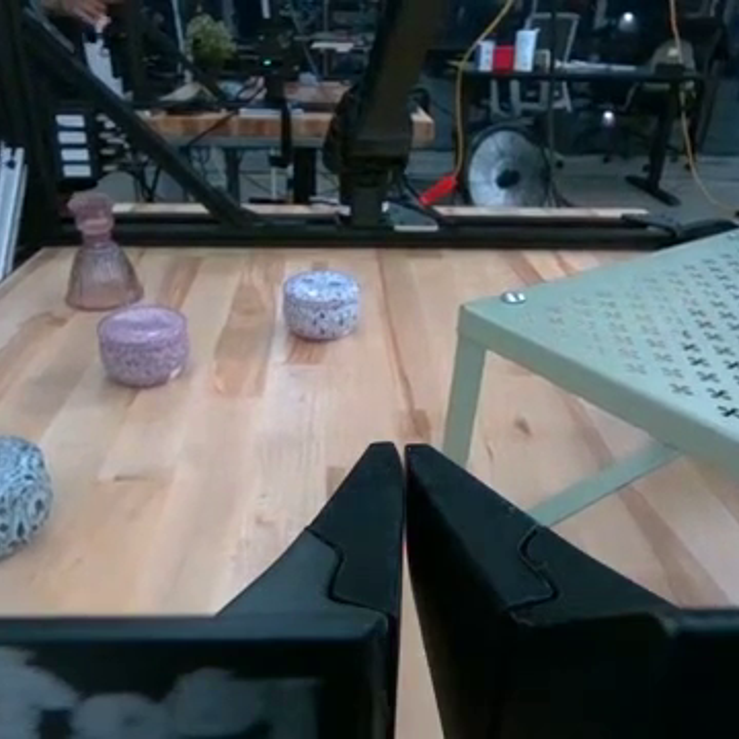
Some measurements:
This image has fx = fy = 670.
### Pulling the pink patterned holder at [103, 286] to centre it in the picture: is the leading edge its right or left side?
right

### Would cropping away the left half of this picture keep the part of the pink patterned holder at [103, 286] in view?
no

